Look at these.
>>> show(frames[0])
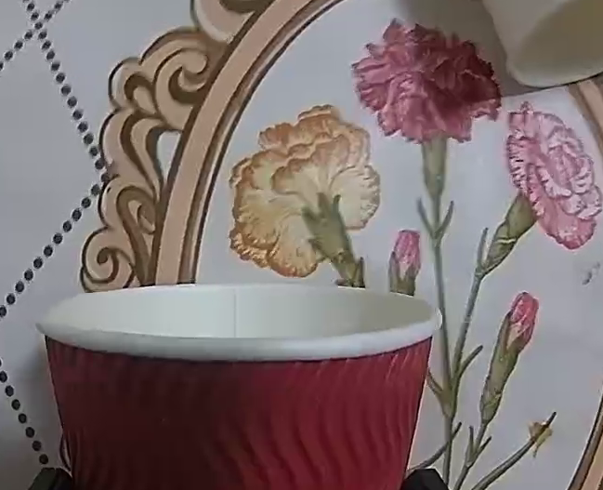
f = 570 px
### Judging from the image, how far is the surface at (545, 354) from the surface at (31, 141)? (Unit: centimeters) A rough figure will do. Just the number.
18

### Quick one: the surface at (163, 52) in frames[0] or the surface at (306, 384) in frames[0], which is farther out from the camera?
surface at (163, 52) in frames[0]

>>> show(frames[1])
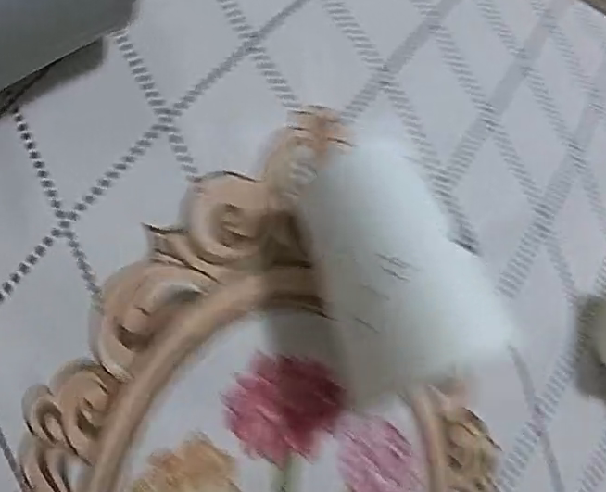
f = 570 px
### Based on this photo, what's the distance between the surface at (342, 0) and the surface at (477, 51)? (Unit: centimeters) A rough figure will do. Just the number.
9

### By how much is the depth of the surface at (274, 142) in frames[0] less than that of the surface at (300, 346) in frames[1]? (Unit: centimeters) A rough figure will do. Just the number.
6

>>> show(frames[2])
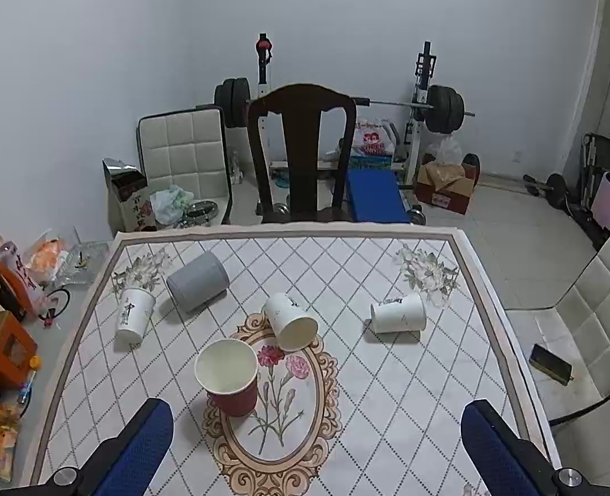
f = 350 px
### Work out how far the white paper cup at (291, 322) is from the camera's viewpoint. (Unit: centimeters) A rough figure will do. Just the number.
55

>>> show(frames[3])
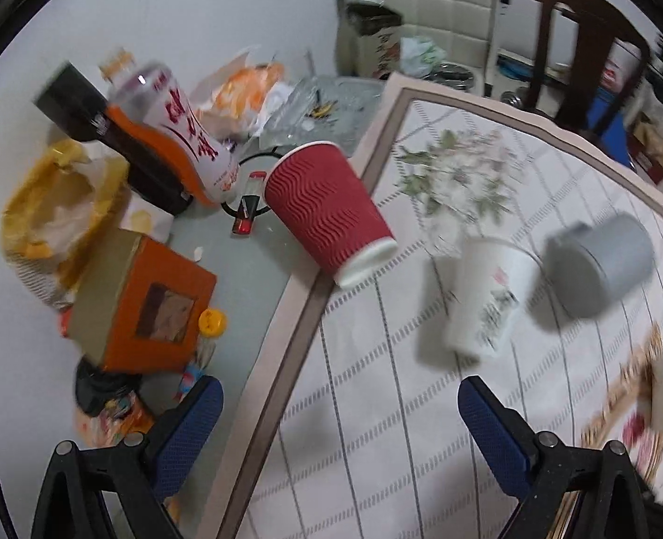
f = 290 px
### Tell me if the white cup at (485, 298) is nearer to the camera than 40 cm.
yes

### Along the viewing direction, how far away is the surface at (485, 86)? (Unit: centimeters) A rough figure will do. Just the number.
74

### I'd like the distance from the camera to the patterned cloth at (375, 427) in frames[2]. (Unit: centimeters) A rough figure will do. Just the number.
47

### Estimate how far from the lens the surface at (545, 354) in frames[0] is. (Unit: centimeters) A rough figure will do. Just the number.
18

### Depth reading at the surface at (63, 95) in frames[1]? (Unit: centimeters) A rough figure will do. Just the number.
23

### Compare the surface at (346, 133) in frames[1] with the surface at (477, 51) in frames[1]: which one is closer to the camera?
surface at (346, 133) in frames[1]

